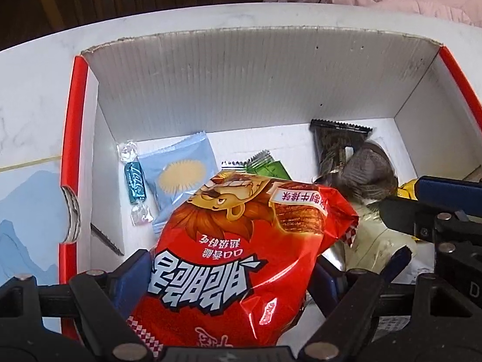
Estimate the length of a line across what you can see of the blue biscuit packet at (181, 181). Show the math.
Real size ≈ 5.3 cm
Opposite edges: (152, 192), (217, 168)
Apparent size = √((217 − 152)² + (192 − 168)²) = 69 px
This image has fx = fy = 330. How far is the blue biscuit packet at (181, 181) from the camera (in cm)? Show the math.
Distance = focal length × real size / apparent size = 330 × 5.3 / 69 = 25.3 cm
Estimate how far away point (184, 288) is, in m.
0.12
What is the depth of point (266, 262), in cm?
11.6
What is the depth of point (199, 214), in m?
0.15
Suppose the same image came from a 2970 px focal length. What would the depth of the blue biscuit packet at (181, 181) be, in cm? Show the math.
Distance = focal length × real size / apparent size = 2970 × 5.3 / 69 = 228.1 cm
